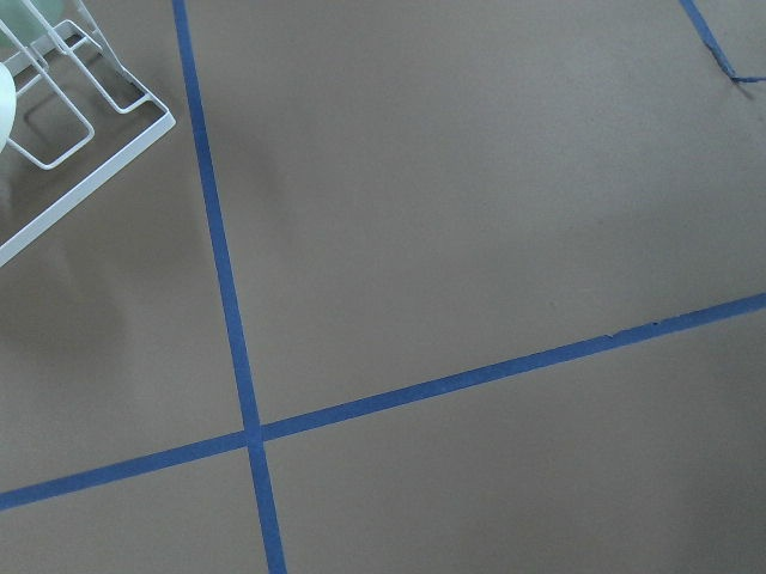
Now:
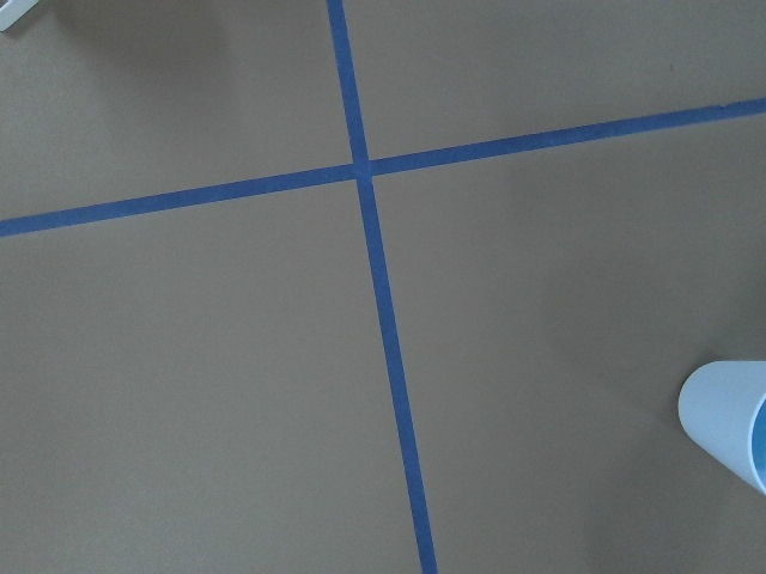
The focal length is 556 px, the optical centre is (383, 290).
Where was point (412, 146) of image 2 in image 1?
[303, 407]
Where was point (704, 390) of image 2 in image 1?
out of view
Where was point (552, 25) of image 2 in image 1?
[430, 279]
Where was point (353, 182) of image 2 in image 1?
[245, 450]
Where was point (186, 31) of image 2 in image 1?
[88, 319]
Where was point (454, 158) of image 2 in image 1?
[346, 415]
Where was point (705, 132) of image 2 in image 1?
[598, 363]
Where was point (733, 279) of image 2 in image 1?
[664, 518]
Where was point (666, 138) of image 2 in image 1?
[559, 373]
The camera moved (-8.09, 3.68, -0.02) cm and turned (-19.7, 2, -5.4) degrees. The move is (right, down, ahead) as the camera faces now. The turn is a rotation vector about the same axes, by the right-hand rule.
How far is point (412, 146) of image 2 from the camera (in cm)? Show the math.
In image 1: (303, 407)
Lens distortion: small
Corrected for the turn = (303, 407) rotated by (19.7, -2, 5.4) degrees = (282, 205)
Disparity in x = 282 - 412 = -130 px
Pixels from centre = 282 - 383 = -101 px
Depth = (focal length * move right - pixels from centre * move ahead) / disparity = (556 * (-8.09) - (-101) * (-0.02)) / (-130) = (-4498.04 - 2.02) / (-130) = -4500.06 / (-130) = 34.6 cm
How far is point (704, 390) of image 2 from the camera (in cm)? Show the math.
In image 1: out of view, so can't triangulate
Depth by eye ≈ 33.3 cm
